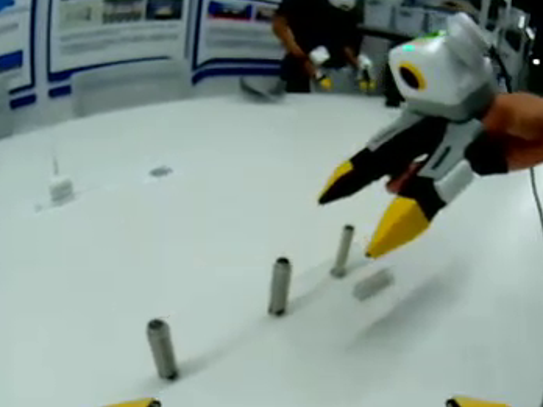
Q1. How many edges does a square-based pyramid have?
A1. A square-based pyramid has eight edges.

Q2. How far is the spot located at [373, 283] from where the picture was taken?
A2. Around 12.3 inches

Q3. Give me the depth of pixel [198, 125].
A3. Around 31.6 inches

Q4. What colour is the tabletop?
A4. The tabletop is white.

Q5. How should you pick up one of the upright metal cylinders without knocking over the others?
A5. Come down from above with your fingers open, close them gently around its sides, and lift it straight up.

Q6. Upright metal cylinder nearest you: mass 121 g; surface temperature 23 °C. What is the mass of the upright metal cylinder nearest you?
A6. 121 g

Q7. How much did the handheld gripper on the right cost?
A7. Can't tell from the photo.

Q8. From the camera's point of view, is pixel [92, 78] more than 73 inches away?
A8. No

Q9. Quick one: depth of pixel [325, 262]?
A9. Around 13.8 inches

